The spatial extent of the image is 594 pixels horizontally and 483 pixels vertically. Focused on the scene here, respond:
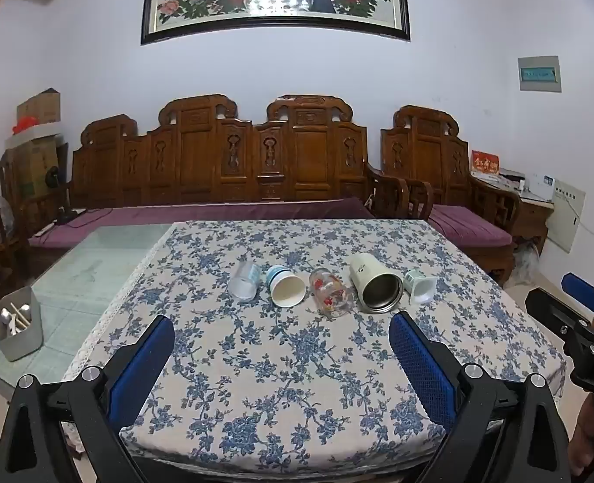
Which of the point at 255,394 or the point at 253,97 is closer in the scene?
the point at 255,394

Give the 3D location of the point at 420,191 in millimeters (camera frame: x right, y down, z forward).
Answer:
(570, -228, 1121)

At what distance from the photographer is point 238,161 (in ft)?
5.05

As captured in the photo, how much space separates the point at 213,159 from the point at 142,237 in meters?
0.86

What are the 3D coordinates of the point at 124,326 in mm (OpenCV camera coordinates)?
(-345, 173, 436)

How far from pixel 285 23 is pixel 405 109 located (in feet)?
3.10

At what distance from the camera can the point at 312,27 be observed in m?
1.29

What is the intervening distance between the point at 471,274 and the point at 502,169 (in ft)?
5.19

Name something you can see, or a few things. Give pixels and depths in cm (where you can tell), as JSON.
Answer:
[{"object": "carved wooden bench", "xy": [218, 162], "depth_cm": 153.3}, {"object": "grey bin", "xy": [19, 330]}, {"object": "glass tabletop", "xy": [96, 267]}, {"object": "white paper cup", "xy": [285, 286], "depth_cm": 52.5}, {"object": "clear plastic cup", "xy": [245, 281]}, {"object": "cream steel tumbler", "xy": [372, 283], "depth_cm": 52.0}]

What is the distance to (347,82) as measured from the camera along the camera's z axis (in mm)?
1450

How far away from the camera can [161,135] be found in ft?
4.82

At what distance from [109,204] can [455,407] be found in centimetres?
201.3

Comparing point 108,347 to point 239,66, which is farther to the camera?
point 239,66

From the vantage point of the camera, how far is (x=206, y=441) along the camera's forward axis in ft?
0.86

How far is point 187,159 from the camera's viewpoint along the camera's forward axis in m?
1.51

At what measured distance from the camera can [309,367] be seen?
1.296 ft

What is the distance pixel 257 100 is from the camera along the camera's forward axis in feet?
4.84

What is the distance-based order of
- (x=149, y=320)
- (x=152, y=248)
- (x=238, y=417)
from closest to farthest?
(x=238, y=417), (x=149, y=320), (x=152, y=248)
